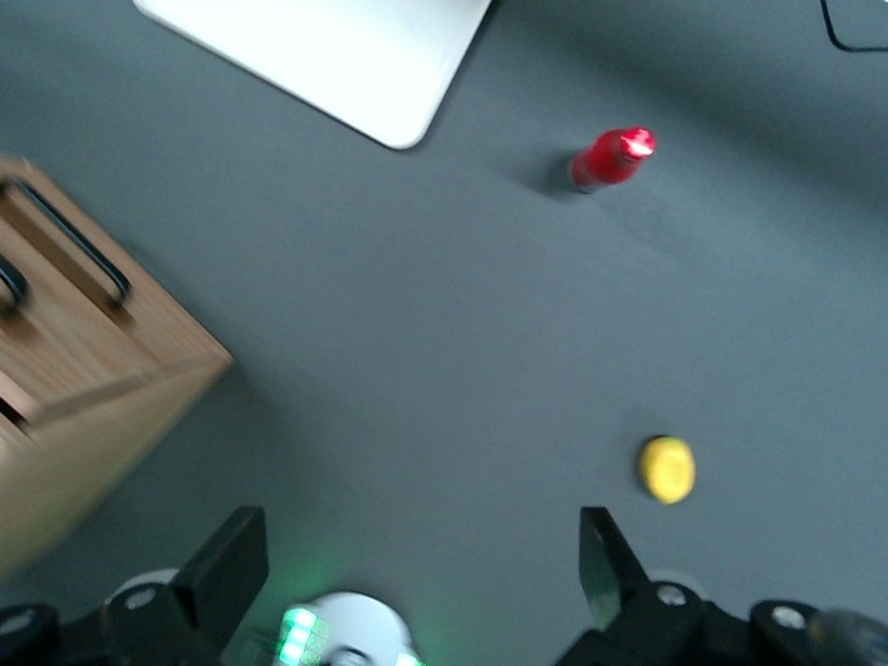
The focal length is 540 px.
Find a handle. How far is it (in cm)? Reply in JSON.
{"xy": [118, 287], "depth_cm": 54.9}
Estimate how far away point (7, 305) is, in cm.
42.0
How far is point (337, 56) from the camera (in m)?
0.623
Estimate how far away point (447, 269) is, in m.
0.661
